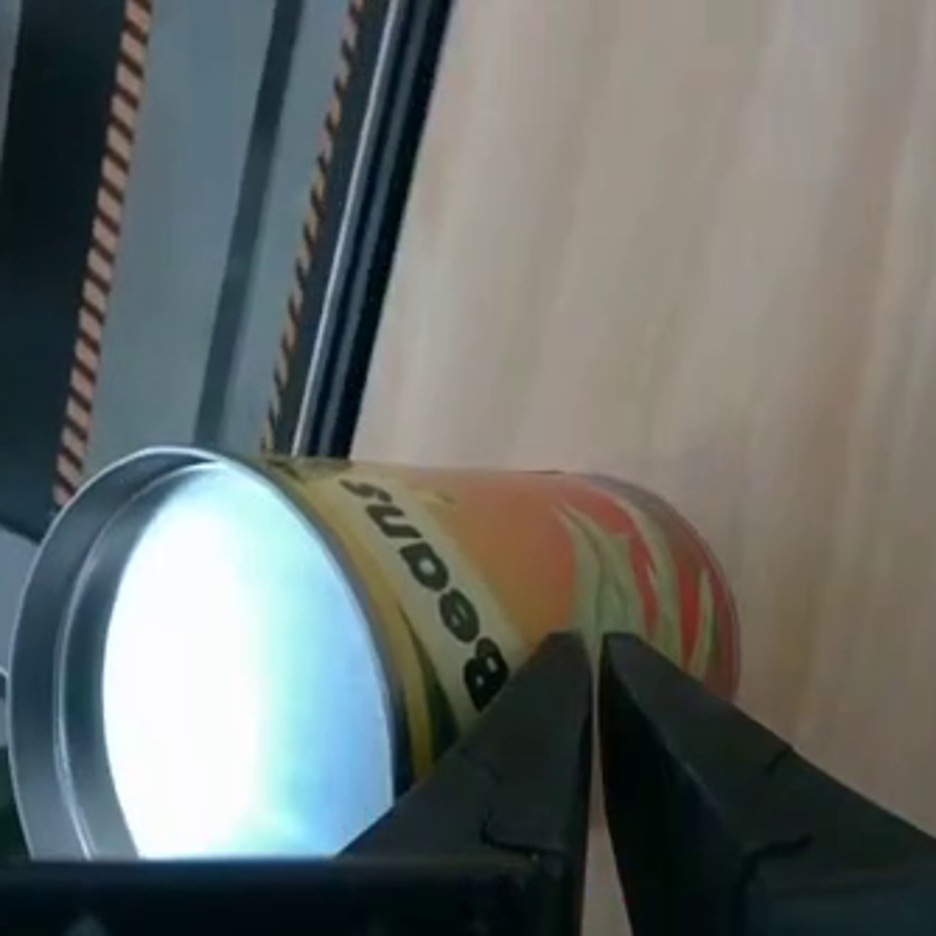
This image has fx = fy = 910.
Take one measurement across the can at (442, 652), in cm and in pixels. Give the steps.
Real span ~ 11.6 cm
Edges: (12, 652), (735, 652)
Span in the image = 735 - 12 = 723 px
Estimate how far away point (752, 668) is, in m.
0.166
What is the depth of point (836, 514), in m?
0.158
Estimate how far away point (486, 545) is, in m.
0.114
